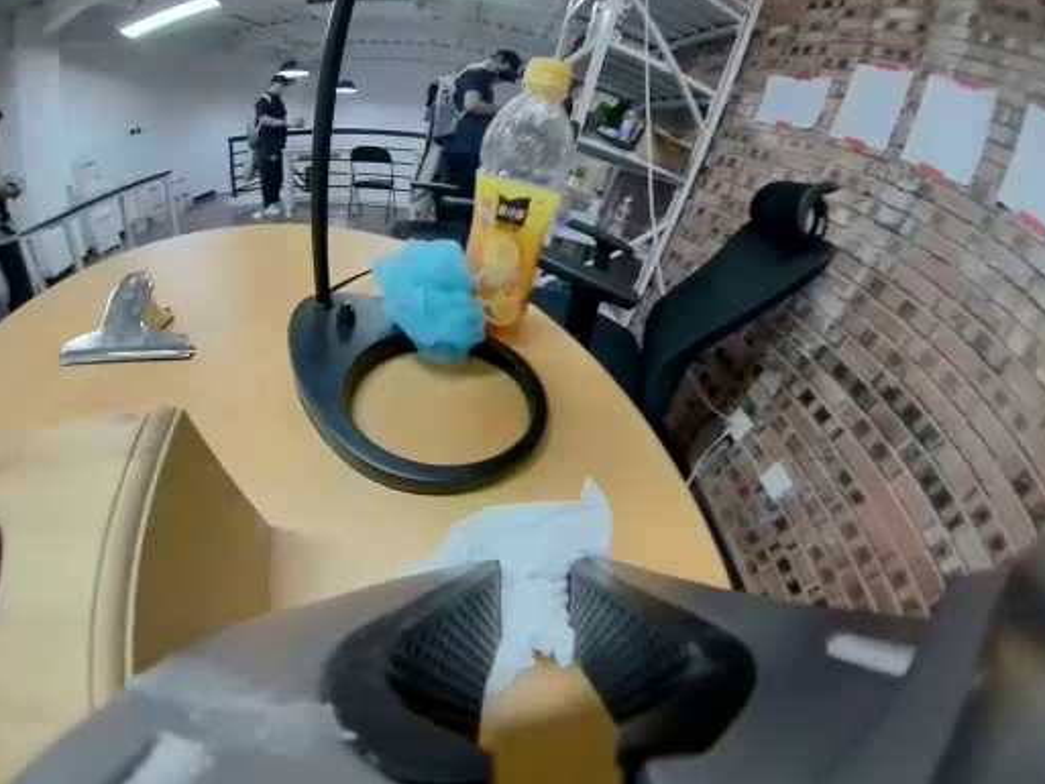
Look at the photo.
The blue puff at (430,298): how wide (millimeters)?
around 69 millimeters
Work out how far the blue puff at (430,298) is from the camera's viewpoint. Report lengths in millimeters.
around 203 millimeters
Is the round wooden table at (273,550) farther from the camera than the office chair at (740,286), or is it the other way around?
the office chair
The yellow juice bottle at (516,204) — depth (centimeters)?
around 19.3 centimeters
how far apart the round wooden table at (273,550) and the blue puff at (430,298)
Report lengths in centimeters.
around 17.6 centimeters
